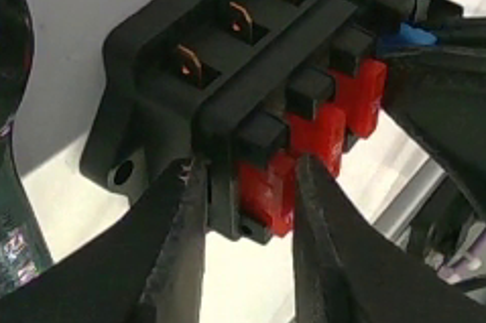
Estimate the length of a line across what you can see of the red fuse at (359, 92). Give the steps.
True size ≈ 1.6 cm
Opposite edges: (359, 63), (359, 137)
Size in pixels = 137 - 63 = 74 px
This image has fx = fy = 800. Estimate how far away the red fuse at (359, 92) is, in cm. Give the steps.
Distance = focal length × true size / size in pixels = 800 × 1.6 / 74 = 17.3 cm
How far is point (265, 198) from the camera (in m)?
0.151
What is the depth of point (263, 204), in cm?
15.3
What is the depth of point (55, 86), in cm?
13.9
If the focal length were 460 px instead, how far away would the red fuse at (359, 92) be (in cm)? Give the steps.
Distance = focal length × true size / size in pixels = 460 × 1.6 / 74 = 9.9 cm
